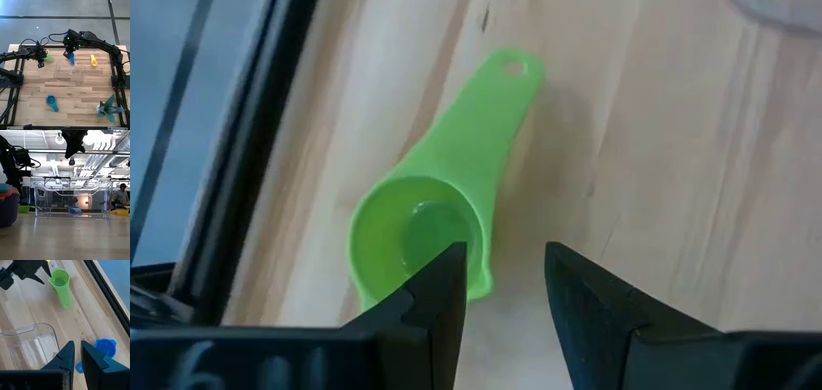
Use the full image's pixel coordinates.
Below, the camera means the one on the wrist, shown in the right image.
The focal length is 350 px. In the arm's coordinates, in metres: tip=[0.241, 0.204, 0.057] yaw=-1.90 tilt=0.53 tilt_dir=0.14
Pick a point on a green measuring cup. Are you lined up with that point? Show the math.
Green measuring cup: at (419, 229)
Where the gripper would land: (534, 252)
Error right in the picture ≈ -0.054 m
Error up in the picture ≈ 0.011 m
Picture right, in the arm's axes = (cos(yaw), sin(yaw)) = (cos(-1.90), sin(-1.90)) = (-0.323, -0.946)
Picture up, in the arm's axes = (-sin(yaw), cos(yaw)) = (0.946, -0.323)
Move = error right · picture right + error up · picture up = -0.054 · (-0.323, -0.946) + 0.011 · (0.946, -0.323) = (0.028, 0.048) m
Goal = tip + move = (0.241, 0.204) + (0.028, 0.048) = (0.269, 0.252) m
Length of the move = √(0.028² + 0.048²) = 0.056 m
Lined up (within 0.02 m)? 0.056 ≥ 0.02, so no
